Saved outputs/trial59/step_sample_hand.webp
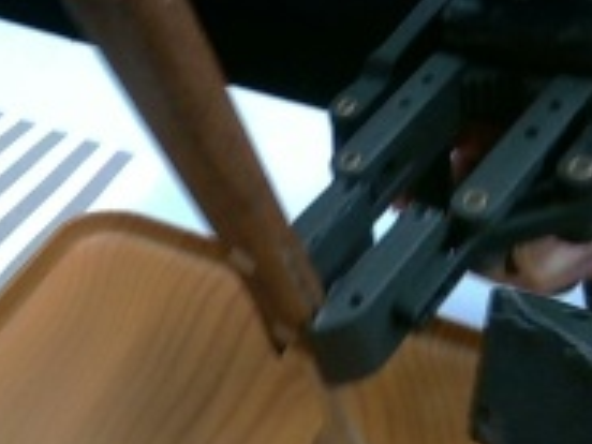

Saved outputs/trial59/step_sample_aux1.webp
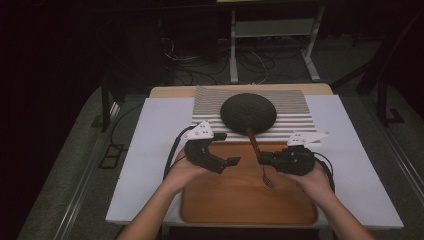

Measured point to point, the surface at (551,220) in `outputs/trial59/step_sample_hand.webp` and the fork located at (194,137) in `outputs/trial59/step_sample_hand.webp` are 3.4 in apart.
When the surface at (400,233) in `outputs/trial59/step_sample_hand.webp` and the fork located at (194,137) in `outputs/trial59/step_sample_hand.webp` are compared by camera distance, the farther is the surface at (400,233) in `outputs/trial59/step_sample_hand.webp`.
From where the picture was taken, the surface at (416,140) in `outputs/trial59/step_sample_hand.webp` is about 7.9 in away.
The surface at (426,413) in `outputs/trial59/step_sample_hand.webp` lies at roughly 11.8 in from the camera.
